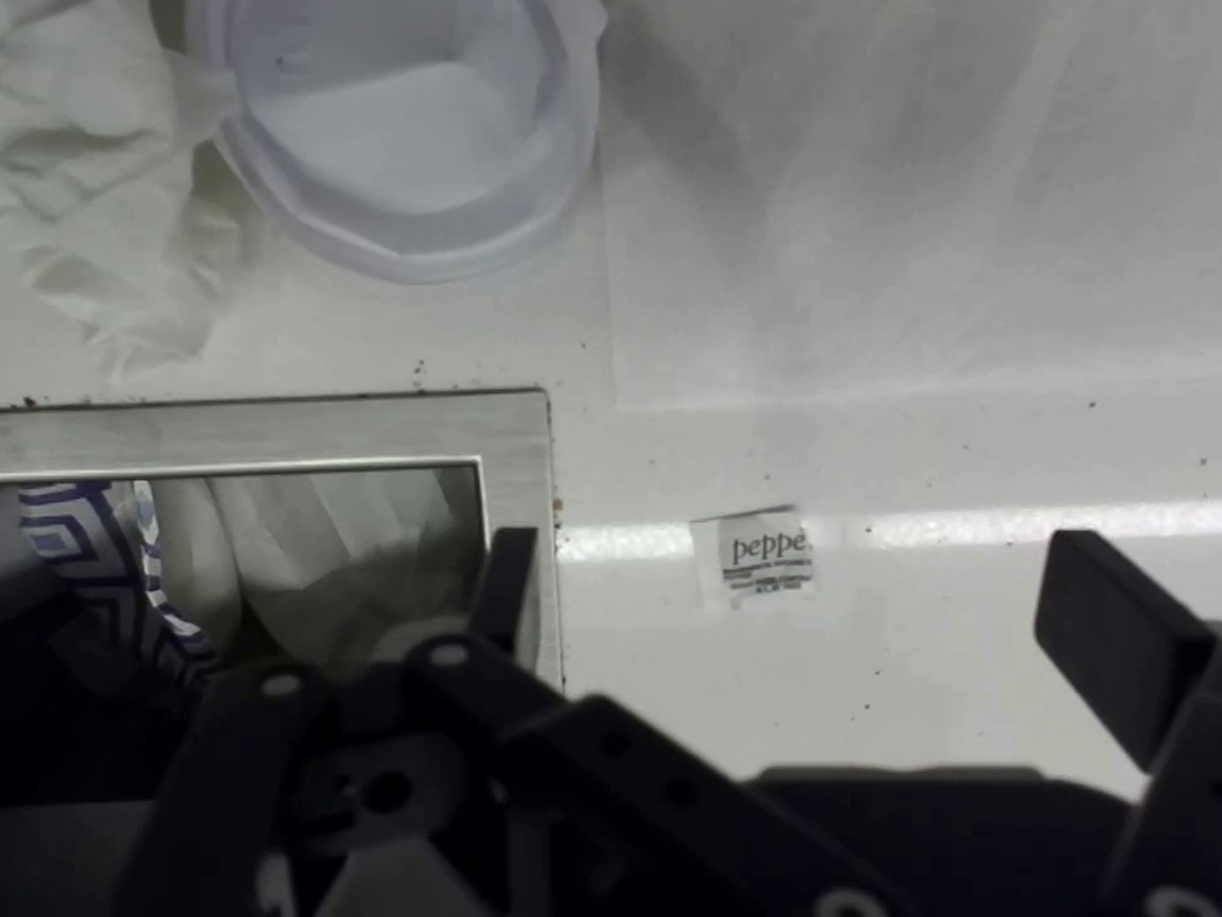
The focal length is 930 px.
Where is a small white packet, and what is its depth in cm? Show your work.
Pixel: (755, 555)
Edges: (699, 568), (811, 546)
Size in pixels = sqrt((811 - 699)^2 + (568 - 546)^2) = 114 px
Actual size ≈ 2.9 cm
Depth = focal length * actual size / size in pixels = 930 * 2.9 / 114 = 23.7 cm
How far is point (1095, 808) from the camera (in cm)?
9.1
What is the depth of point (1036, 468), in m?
0.231
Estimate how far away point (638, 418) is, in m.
0.225
